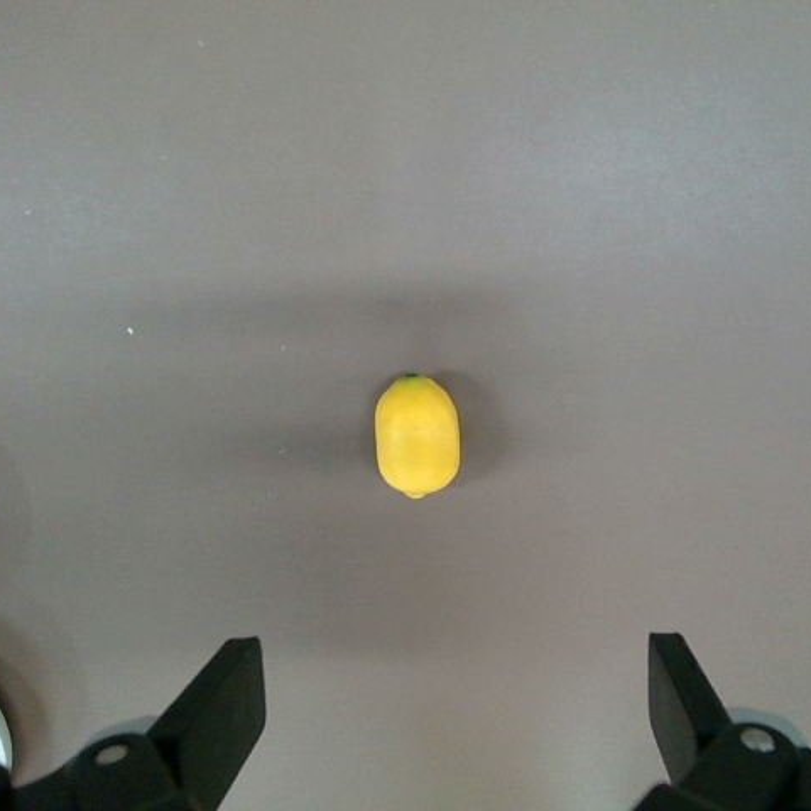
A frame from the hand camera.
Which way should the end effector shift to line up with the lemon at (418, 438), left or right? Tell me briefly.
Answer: Confirmed: left.
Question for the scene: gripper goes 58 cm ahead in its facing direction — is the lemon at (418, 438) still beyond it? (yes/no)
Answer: No
